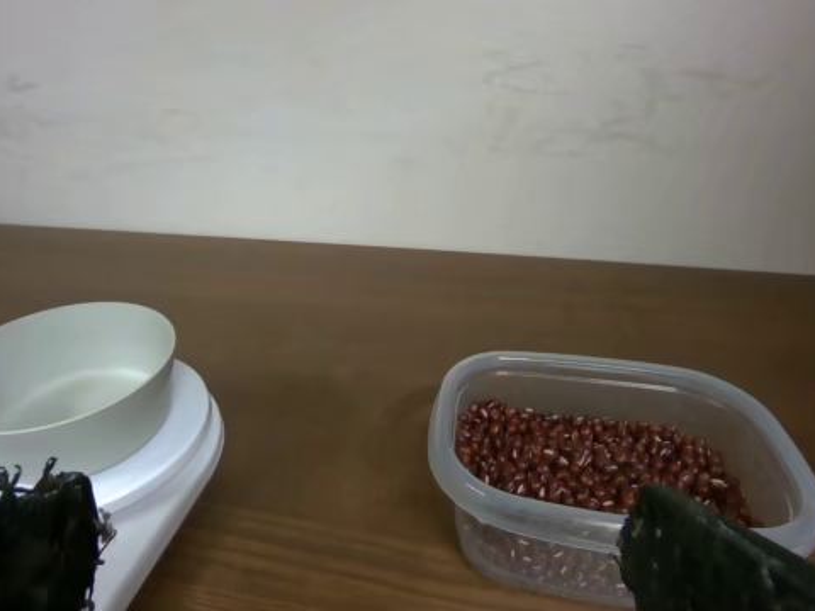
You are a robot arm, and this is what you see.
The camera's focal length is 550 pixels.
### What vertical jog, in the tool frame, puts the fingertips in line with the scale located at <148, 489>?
Down: 13.1cm

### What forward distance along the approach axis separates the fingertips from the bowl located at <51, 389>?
21.0cm

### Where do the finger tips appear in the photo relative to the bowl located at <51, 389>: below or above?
Below

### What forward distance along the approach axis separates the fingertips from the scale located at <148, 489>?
14.3cm

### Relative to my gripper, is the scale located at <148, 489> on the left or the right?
Left

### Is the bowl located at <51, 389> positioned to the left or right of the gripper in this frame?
Left

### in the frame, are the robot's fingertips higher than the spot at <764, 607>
Yes

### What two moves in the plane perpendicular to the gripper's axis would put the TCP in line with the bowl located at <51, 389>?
Left: 19.5cm and down: 11.5cm

